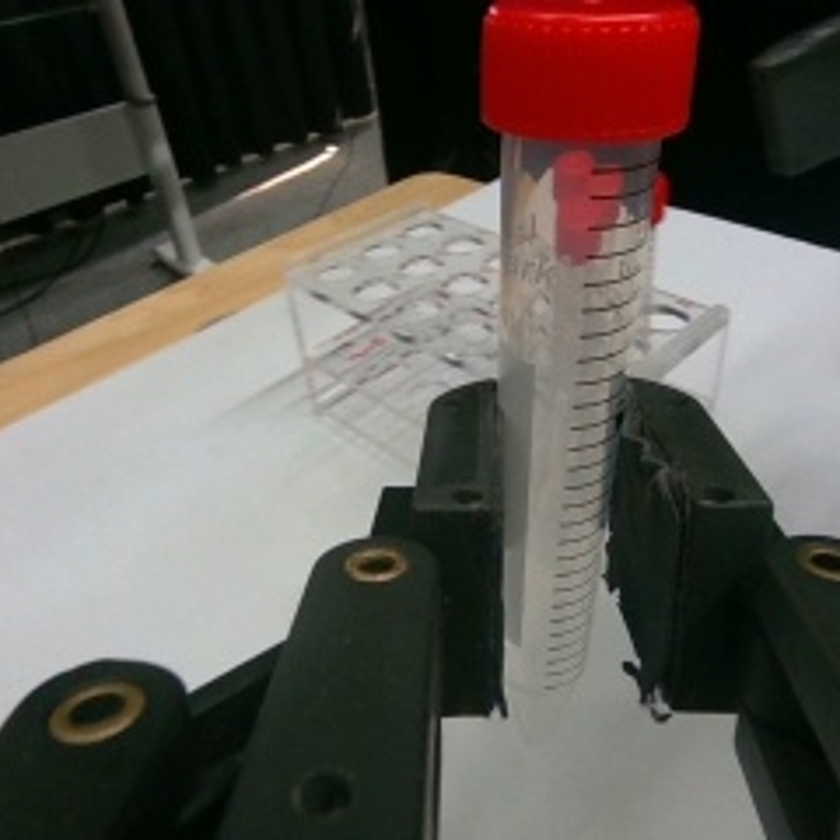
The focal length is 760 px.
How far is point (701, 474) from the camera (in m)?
0.08
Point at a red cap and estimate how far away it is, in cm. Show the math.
Position in the image: (586, 61)
Opposite edges: (484, 71), (691, 71)
Span in the image = 691 − 484 = 207 px
True span ≈ 1.9 cm
Distance = focal length × true span / span in the image = 760 × 1.9 / 207 = 7.0 cm
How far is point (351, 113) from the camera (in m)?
2.50
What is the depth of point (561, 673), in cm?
10.6
